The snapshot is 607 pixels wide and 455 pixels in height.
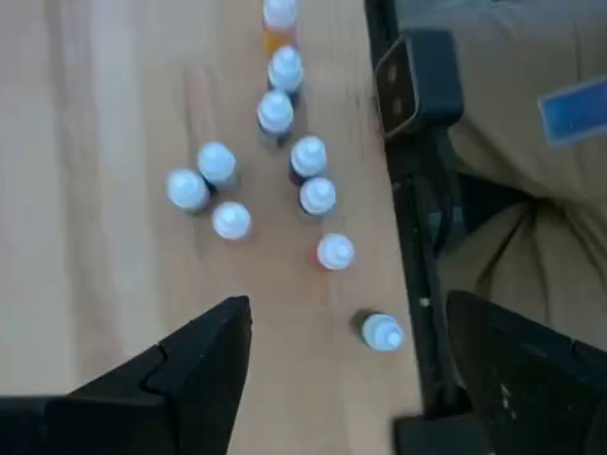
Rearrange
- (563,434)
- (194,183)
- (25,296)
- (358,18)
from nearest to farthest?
(563,434) → (194,183) → (25,296) → (358,18)

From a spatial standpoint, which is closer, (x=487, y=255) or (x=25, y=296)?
(x=25, y=296)

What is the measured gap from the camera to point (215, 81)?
236 mm

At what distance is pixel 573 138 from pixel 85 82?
20.72 inches

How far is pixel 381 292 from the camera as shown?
23.7cm

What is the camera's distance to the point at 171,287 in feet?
0.734

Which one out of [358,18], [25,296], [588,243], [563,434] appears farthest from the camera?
[588,243]

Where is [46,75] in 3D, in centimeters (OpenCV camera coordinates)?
(-14.2, -8.4, 22.6)

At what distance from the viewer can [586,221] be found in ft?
1.662

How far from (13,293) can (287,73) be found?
0.597 feet

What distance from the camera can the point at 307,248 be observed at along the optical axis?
0.768 ft

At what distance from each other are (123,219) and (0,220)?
6.3 centimetres

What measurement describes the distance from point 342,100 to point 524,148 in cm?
36.3

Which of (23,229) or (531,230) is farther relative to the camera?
(531,230)

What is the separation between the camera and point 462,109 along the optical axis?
0.195 meters

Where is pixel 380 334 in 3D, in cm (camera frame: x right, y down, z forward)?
(3.8, 5.2, 20.0)

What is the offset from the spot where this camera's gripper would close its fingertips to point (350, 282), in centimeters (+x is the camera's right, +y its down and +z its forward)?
(1.6, 1.1, 12.6)

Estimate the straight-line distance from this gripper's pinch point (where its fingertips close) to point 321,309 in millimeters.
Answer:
125

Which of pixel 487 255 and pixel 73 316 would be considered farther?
pixel 487 255

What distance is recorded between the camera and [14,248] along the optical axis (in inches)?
8.51

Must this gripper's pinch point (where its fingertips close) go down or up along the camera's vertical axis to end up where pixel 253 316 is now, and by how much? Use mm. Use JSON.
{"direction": "down", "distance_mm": 29}

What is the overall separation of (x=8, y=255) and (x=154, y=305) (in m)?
0.080

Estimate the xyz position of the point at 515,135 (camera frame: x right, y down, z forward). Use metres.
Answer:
(0.264, -0.114, 0.505)

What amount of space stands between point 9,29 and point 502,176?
52.1cm

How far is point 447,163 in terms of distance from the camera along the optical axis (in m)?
0.205

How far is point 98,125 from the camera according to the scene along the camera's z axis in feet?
0.744

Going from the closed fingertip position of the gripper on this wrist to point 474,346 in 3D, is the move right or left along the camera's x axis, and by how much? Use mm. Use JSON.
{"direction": "right", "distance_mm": 27}
